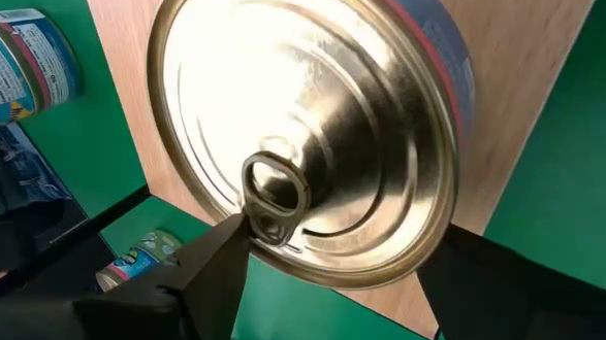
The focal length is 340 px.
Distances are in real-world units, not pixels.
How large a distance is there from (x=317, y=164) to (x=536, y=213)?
0.119 m

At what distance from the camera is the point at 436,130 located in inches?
2.59

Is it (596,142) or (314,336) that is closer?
(596,142)

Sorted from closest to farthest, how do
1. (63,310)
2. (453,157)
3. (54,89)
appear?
(63,310) → (453,157) → (54,89)

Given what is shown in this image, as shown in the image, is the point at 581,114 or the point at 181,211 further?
the point at 181,211

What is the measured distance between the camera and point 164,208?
33.0 centimetres

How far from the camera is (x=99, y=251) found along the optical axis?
0.538 meters

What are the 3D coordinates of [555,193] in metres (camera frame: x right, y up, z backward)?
(0.103, -0.009, -0.139)

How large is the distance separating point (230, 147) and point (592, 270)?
161mm

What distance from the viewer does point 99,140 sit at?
0.335 metres

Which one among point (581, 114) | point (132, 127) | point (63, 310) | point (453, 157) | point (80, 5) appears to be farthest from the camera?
point (80, 5)

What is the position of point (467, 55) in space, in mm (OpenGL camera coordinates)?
(40, 28, -84)

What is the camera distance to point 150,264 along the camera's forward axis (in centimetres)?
33.4

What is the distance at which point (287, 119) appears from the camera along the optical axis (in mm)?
80

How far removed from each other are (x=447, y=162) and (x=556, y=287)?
30mm

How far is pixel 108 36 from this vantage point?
167mm

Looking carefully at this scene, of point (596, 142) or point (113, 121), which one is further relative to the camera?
point (113, 121)

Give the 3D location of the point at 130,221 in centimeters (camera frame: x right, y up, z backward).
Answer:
(-20.6, -6.1, -39.4)

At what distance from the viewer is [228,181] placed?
0.106 metres

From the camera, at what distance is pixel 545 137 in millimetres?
131

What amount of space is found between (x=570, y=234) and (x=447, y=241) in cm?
9.7

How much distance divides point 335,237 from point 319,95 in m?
0.038

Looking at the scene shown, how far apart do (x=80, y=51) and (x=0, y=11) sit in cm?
6.2
